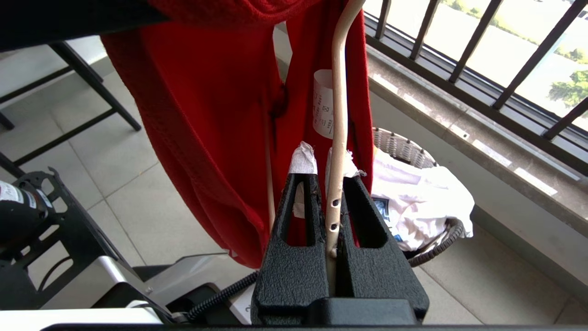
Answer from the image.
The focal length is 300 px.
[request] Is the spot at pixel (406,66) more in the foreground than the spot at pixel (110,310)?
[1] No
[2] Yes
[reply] 1
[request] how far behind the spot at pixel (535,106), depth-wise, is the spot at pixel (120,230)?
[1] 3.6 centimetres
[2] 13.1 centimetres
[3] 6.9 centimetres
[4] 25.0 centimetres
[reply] 4
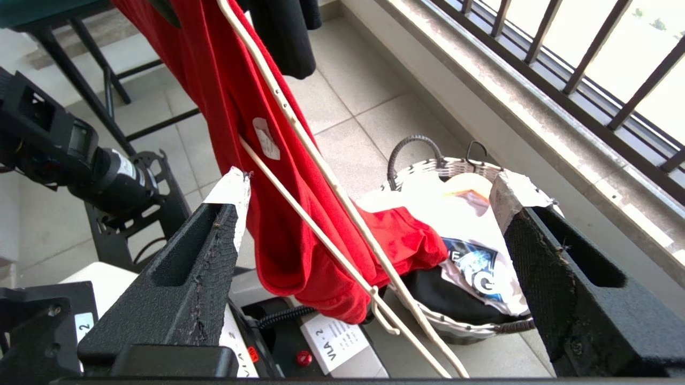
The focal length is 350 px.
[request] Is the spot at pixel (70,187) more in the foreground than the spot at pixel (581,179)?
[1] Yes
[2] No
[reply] 1
